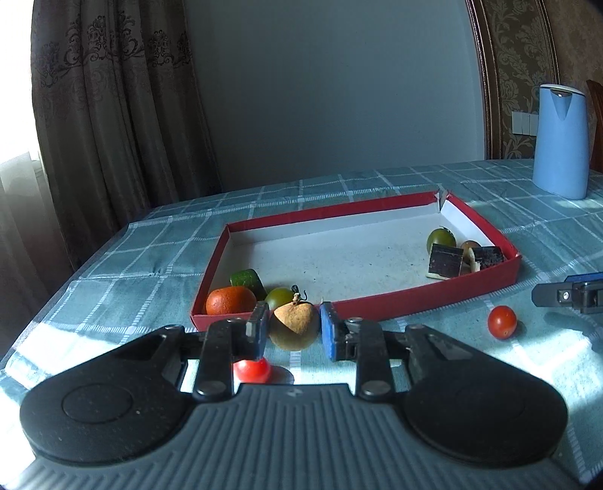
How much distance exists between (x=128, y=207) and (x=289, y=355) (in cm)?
82.0

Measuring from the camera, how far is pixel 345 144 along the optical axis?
3.804 feet

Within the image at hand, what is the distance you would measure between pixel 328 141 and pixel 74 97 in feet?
3.347

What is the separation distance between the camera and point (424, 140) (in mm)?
1046

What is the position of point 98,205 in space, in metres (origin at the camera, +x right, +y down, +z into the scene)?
(-0.633, -0.111, 0.744)

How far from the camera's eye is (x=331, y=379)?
0.610ft

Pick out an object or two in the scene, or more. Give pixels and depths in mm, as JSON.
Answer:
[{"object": "red tray", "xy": [415, 298], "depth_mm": 215}, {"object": "green fruit", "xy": [248, 280], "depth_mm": 264}, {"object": "brown round fruit", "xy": [293, 326], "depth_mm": 130}, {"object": "red cherry tomato", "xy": [251, 370], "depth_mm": 185}]

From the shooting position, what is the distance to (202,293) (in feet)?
0.848

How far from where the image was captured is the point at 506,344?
169 millimetres

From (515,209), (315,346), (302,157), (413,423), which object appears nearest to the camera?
(413,423)

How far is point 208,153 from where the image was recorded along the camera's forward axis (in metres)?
1.290

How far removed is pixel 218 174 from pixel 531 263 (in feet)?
4.420

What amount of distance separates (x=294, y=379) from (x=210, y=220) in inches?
15.11

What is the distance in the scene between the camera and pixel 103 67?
60.1cm

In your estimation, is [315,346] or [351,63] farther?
[351,63]

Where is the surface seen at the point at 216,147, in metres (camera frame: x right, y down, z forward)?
(-0.383, -0.454, 1.301)

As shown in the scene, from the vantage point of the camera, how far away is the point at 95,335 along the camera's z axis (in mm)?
251

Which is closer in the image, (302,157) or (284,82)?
(284,82)
